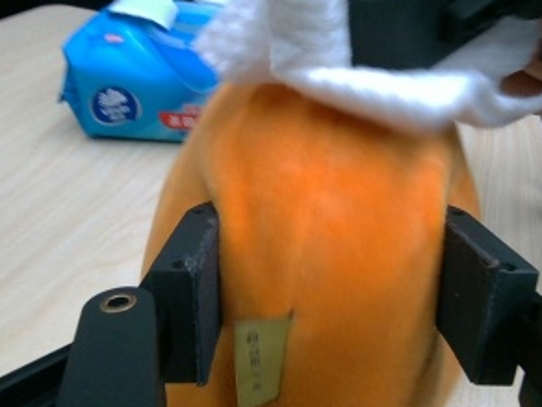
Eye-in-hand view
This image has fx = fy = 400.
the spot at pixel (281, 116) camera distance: 84 mm
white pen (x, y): Not in the image
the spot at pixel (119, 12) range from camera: 290 mm
